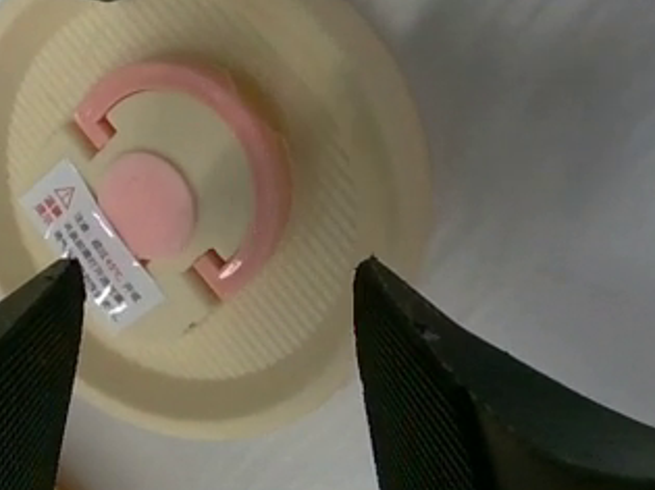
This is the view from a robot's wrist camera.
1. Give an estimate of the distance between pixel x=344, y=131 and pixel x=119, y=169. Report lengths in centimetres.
5
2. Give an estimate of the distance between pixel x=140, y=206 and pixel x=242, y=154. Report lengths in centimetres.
3
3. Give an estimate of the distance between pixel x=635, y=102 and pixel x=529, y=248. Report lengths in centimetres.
4
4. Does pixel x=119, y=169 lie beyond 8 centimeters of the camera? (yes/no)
Yes.
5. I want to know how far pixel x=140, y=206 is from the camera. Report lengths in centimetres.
18
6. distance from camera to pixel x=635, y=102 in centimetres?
16
